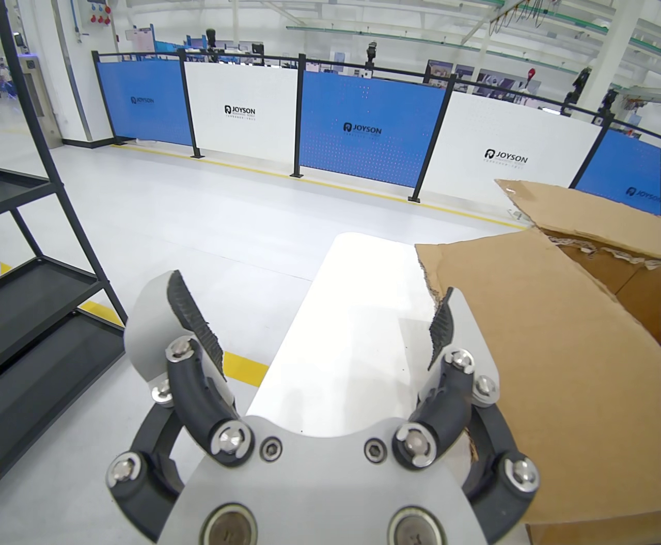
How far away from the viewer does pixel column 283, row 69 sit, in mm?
2465 millimeters.
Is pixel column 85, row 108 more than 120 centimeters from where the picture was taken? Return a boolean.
True
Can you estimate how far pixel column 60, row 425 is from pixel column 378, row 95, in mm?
3171 millimeters.
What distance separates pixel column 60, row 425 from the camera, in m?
0.745 meters.
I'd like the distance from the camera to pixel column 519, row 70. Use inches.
135.1 inches.
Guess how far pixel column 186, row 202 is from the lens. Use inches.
82.8 inches.
